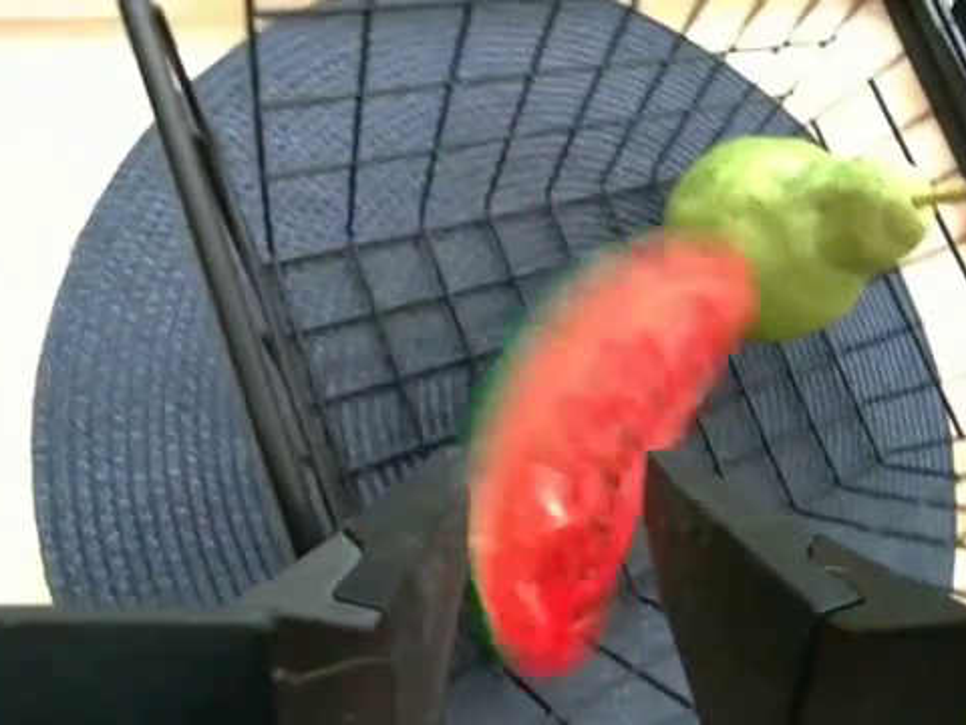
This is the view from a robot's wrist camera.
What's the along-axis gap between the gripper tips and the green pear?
130 mm
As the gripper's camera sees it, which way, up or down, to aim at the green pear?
up
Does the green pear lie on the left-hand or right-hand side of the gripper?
right
